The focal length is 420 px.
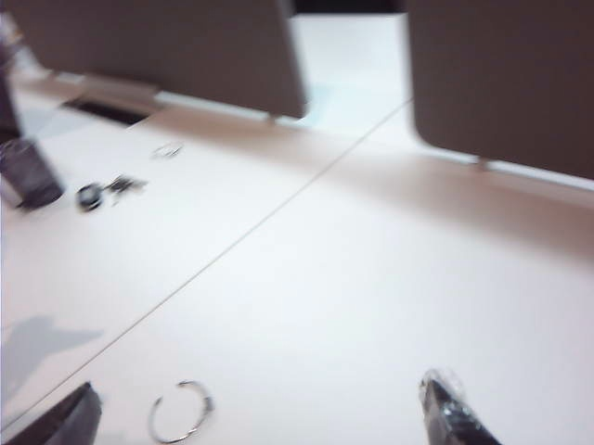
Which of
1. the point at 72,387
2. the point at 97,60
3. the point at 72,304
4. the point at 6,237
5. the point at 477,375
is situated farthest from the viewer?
the point at 97,60

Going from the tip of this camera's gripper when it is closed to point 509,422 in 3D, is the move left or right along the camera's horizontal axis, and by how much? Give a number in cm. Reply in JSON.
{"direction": "right", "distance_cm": 16.5}

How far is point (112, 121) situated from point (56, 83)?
0.517 m

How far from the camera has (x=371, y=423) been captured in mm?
335

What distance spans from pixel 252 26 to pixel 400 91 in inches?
12.57

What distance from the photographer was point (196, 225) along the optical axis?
23.12 inches

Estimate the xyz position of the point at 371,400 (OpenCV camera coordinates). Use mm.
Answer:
(57, 149, 350)

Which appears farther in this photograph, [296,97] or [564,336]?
[296,97]

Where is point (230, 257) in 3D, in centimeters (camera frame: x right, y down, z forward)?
(-8.9, 4.5, 52.3)

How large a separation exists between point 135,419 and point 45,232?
0.394m

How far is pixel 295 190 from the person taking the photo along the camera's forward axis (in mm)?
616

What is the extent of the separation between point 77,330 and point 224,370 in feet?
0.624

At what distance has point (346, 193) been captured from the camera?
1.935ft

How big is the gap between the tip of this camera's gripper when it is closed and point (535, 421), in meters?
0.308

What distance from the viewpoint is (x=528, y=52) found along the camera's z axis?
0.443 metres

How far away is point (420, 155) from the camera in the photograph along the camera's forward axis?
0.634 metres

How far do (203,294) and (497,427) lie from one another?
0.313m

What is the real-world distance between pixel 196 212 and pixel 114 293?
6.34 inches

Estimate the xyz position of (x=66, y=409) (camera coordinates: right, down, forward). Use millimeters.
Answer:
(-47, 37, 84)

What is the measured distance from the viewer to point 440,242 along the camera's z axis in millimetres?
482

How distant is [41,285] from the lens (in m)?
0.543

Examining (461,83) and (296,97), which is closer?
(461,83)

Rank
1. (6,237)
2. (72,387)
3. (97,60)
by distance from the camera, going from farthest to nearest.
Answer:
1. (97,60)
2. (6,237)
3. (72,387)

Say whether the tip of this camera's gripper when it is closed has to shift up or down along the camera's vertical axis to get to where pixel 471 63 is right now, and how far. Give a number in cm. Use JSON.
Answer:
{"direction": "up", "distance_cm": 21.9}

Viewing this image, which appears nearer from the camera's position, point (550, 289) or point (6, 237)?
point (550, 289)

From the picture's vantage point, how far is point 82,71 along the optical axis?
3.718 ft

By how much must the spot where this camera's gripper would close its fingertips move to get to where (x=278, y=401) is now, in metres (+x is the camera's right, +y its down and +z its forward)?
(-0.011, 0.118, 0.267)
